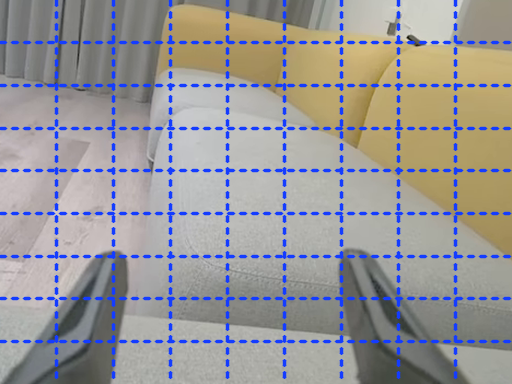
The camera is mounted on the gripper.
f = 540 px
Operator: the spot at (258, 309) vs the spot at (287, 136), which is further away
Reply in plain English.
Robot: That's the spot at (287, 136).
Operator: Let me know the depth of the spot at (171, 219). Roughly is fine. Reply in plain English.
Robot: I'd estimate 76 centimeters.
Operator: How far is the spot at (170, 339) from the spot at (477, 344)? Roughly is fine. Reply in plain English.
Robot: Approximately 45 centimeters.
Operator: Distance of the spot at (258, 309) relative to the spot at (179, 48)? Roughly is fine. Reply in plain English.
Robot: Somewhere around 251 centimeters.
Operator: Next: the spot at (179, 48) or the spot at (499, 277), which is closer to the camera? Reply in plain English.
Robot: The spot at (499, 277), it seems.
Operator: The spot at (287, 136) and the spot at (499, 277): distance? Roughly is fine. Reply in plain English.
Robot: About 70 centimeters apart.
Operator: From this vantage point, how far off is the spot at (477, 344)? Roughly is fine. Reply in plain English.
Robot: Maybe 67 centimeters.
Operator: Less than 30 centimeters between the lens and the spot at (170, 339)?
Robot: no
